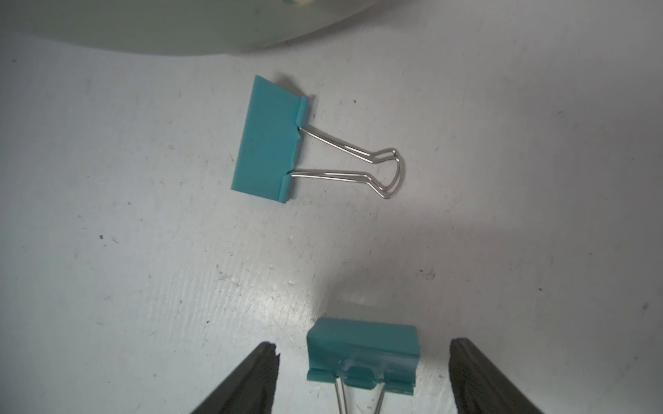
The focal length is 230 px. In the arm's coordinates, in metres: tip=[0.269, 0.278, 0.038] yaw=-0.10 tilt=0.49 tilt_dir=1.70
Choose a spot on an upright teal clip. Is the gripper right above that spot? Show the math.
Upright teal clip: at (362, 354)
Where the gripper would land: (355, 345)
Error right in the image ≈ 0.002 m
Error up in the image ≈ -0.004 m
Image right, in the arm's axes = (cos(yaw), sin(yaw)) = (cos(-0.10), sin(-0.10)) = (0.995, -0.100)
Image up, in the arm's axes = (-sin(yaw), cos(yaw)) = (0.100, 0.995)
Move = error right × image right + error up × image up = 0.002 × (0.995, -0.100) + (-0.004) × (0.100, 0.995) = (0.002, -0.004) m
Goal = tip + move = (0.269, 0.278) + (0.002, -0.004) = (0.271, 0.274) m
Distance to move = √(0.002² + (-0.004)²) = 0.004 m
Lined up (within 0.02 m)? 0.004 < 0.02, so yes
